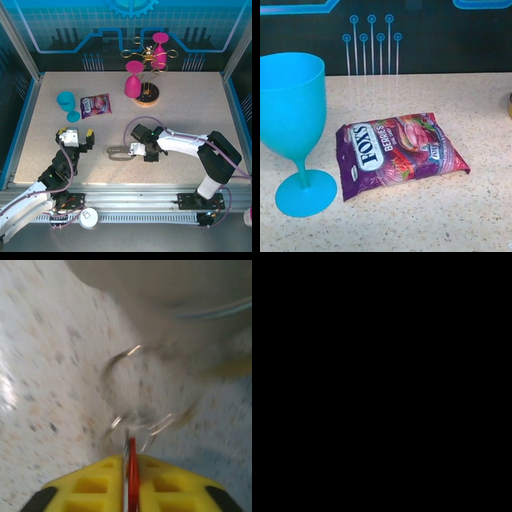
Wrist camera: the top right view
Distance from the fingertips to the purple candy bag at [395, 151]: 10.6 in.
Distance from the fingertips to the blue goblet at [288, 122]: 6.9 in.
